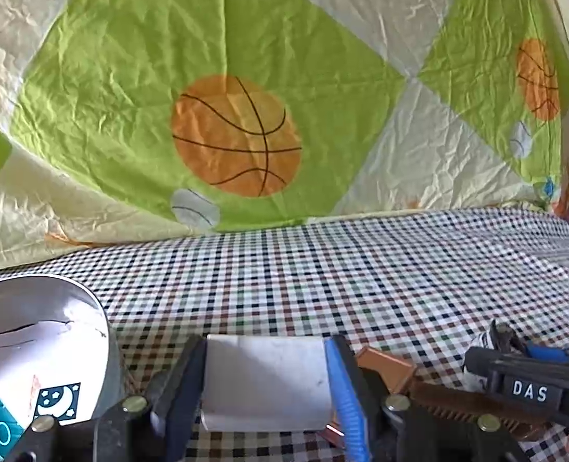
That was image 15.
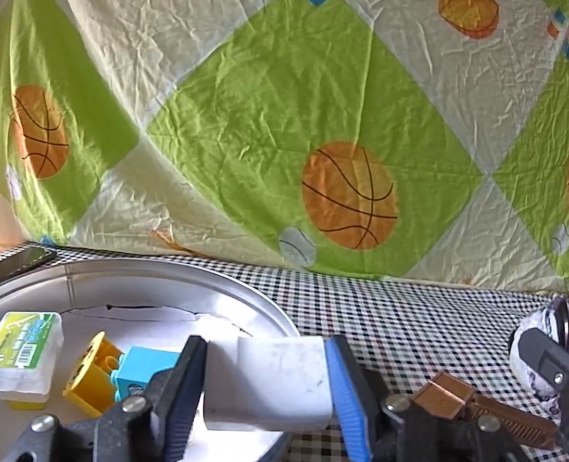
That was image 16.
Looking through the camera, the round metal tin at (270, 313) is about 9.8 inches away.
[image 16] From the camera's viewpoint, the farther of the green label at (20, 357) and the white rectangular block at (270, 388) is the green label.
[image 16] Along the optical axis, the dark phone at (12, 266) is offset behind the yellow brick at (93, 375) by 7.7 inches.
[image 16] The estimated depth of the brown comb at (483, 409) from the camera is 7.7 inches.
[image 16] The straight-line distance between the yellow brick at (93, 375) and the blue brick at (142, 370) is 1.5 inches.
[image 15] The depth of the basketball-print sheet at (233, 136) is 14.5 inches.
